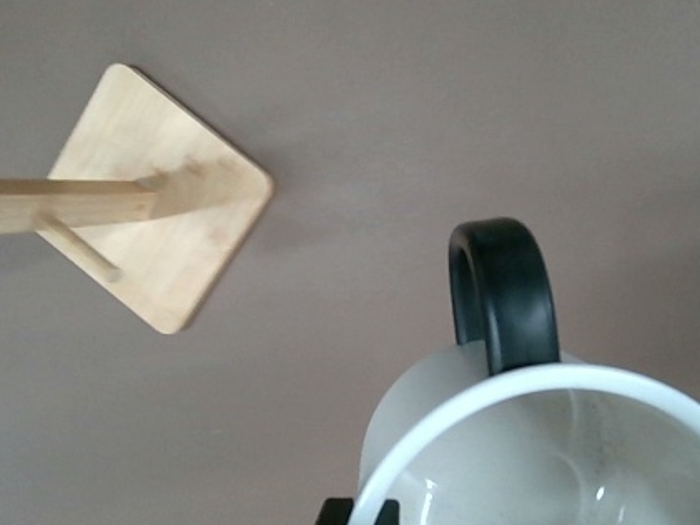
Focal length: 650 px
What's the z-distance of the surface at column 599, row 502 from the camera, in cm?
17.6 centimetres.
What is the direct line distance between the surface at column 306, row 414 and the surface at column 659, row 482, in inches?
15.5 inches.
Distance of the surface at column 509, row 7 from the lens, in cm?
45.3 centimetres.
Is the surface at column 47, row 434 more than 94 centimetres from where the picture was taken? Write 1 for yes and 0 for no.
0
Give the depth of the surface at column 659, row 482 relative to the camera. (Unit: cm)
15.8 centimetres.
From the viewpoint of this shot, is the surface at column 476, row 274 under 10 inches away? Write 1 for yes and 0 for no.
1
